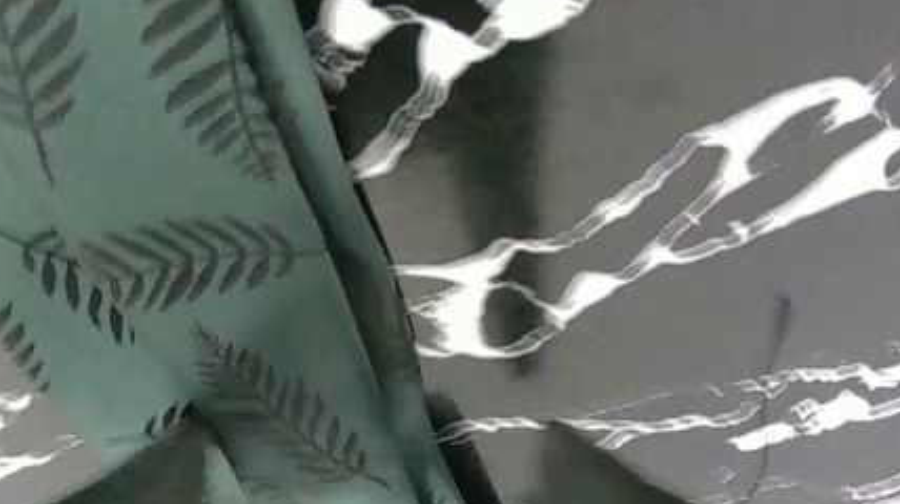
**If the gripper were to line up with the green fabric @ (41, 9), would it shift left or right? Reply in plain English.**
Going by the photo, left.

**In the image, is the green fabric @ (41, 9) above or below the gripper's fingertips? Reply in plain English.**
The green fabric @ (41, 9) appears above the gripper's fingertips in the image.

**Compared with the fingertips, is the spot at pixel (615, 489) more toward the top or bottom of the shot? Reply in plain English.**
The spot at pixel (615, 489) is closer to the bottom edge than the fingertips.

